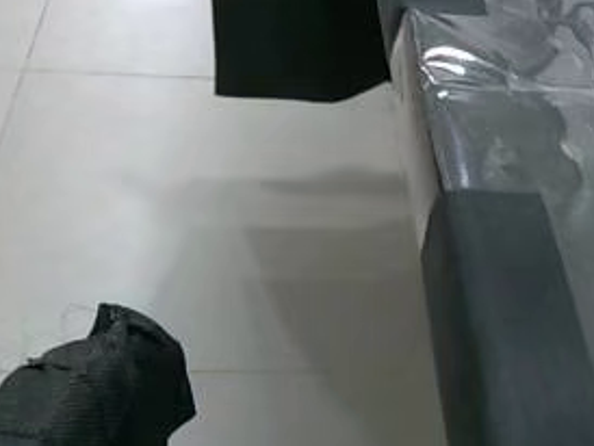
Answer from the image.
Given pixel (18,133) and pixel (469,11), return the one farther from the camera.
pixel (18,133)
What's the camera depth reading for pixel (491,169), in millimeters?
155 millimeters
What's the depth to pixel (319,438), in millimeters?
890 millimeters
At what distance from the camera does pixel (478,79) appear, in millimeters?
178 millimeters
So how far is pixel (319,438) from pixel (447,115), in millimeters?
759 millimeters
How far apart, point to point, are pixel (456,191) and pixel (18,133), in millimeters?
1143 millimeters
